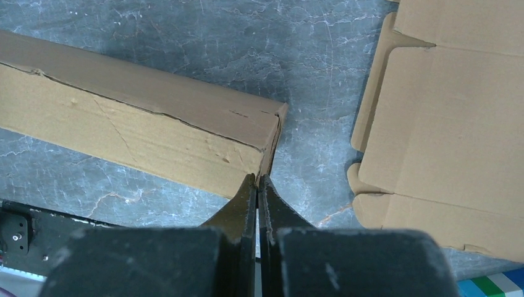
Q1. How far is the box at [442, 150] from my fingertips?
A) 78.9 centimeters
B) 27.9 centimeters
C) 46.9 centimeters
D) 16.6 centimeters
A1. B)

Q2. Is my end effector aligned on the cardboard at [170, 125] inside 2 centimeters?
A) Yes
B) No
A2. B)

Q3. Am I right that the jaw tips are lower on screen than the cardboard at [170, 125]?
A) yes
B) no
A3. A)

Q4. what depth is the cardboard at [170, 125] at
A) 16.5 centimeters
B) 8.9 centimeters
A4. A)

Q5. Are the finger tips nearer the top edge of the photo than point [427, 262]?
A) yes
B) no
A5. A)

